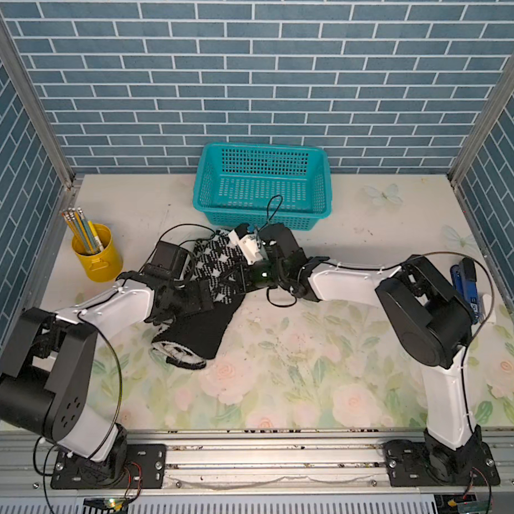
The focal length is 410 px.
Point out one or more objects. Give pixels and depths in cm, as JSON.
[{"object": "aluminium base rail", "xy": [202, 464], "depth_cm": 76.6}, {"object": "green circuit board", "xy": [466, 507], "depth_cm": 71.7}]
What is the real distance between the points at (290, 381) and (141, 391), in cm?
31.0
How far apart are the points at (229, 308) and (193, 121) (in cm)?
51.7
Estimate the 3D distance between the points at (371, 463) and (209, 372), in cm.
35.4
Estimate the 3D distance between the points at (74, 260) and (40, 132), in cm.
40.0
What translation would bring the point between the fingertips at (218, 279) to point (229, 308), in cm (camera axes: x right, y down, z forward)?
2.5, 6.4, -1.4
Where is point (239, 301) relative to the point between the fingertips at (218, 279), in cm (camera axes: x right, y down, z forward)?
4.8, 5.2, -0.2
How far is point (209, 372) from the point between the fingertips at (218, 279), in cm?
19.9
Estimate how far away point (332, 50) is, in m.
0.965
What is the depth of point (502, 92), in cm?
103.2
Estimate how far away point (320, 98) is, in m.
1.066
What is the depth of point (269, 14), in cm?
89.6
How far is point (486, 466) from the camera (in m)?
0.751
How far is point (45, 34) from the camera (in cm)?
93.3
